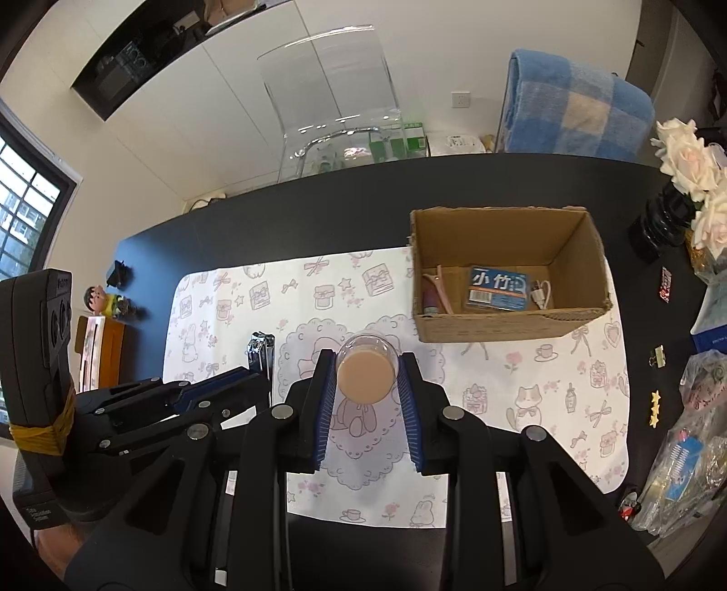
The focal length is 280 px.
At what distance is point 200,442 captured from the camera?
0.06m

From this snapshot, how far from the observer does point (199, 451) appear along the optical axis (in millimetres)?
57

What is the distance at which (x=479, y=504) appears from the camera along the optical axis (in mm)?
43

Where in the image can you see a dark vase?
(662, 222)

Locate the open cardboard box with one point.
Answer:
(509, 323)

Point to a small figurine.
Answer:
[98, 300]

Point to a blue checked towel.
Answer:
(577, 105)

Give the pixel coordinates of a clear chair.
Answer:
(336, 105)

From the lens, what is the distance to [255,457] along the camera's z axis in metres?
0.06

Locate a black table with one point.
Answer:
(318, 214)

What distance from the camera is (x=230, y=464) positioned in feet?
0.20

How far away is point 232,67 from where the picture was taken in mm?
849

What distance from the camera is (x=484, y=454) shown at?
0.06 m
